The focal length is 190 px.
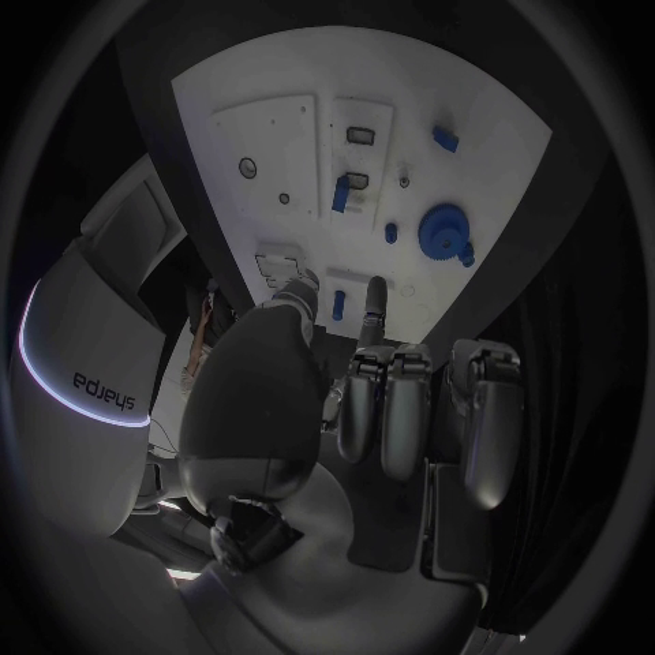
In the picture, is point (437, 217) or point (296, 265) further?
point (296, 265)

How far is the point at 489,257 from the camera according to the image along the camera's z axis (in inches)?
7.20

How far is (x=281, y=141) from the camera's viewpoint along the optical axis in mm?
141

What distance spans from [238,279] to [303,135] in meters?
0.259

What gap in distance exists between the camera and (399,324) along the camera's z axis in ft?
1.070

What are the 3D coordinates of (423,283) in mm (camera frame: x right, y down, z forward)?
(134, -52, 246)

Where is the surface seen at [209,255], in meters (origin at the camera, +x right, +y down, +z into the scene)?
(-0.228, -0.109, 0.296)

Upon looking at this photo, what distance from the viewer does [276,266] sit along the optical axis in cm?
26.2

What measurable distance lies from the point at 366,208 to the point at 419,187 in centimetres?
5.9

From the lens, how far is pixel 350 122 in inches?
4.79

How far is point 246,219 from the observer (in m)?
0.223

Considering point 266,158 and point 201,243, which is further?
point 201,243

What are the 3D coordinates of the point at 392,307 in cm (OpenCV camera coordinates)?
(10.2, -2.7, 29.8)

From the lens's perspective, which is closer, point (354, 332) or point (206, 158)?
point (206, 158)

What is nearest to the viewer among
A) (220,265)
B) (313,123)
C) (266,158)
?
(313,123)

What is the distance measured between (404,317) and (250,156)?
295mm

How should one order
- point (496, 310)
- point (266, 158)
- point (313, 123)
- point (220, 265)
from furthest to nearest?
point (220, 265)
point (496, 310)
point (266, 158)
point (313, 123)

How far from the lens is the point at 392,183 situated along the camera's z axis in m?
0.161

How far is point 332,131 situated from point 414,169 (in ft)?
0.271

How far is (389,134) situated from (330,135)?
0.054 meters

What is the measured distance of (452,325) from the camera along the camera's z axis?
29.7 cm

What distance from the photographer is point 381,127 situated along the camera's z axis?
12.0cm

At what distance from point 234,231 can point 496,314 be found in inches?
17.49
